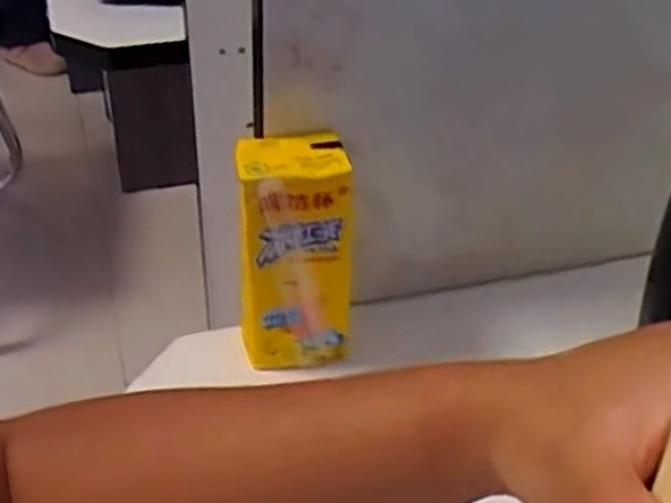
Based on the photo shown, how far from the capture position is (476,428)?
0.265 metres

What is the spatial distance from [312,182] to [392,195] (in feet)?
0.355

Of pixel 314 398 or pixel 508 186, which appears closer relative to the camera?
pixel 314 398

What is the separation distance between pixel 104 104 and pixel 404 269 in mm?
1891

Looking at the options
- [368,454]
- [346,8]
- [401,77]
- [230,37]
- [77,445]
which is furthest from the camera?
[230,37]

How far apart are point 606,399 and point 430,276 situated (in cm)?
30.4

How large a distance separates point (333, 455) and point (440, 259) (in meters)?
0.256

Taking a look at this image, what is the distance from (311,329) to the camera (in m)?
0.468

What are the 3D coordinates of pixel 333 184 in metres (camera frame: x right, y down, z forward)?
(-0.001, -0.033, 0.412)

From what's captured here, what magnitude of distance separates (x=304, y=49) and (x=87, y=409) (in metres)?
0.197

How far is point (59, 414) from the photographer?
13.45 inches

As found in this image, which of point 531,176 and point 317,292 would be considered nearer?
point 317,292

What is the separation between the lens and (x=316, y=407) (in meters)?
0.306

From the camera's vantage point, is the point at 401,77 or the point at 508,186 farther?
the point at 508,186

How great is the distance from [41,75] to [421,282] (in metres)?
2.149

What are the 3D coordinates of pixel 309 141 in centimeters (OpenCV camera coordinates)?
(-1.3, -5.6, 42.6)

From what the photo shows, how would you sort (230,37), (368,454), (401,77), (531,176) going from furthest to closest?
(230,37)
(531,176)
(401,77)
(368,454)

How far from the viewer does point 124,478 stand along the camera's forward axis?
0.319 metres

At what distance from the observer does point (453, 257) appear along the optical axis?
0.534m

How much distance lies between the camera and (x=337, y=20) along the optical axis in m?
0.400

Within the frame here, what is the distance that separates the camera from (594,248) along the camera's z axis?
1.772 feet

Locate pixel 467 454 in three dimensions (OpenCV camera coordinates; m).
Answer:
(0.042, 0.065, 0.273)

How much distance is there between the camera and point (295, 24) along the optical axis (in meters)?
0.394
